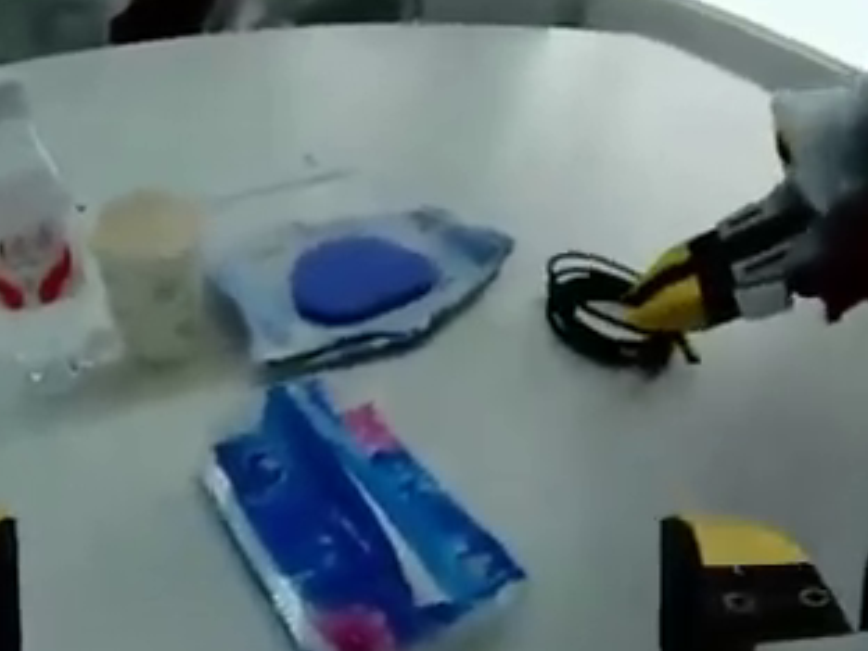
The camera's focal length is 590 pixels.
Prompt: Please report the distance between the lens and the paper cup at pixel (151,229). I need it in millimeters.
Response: 319 millimeters

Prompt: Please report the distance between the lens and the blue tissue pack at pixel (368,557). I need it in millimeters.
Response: 219 millimeters

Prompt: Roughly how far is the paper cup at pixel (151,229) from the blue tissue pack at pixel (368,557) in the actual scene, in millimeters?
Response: 208 millimeters

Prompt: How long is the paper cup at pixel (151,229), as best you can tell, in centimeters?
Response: 10.2 centimeters

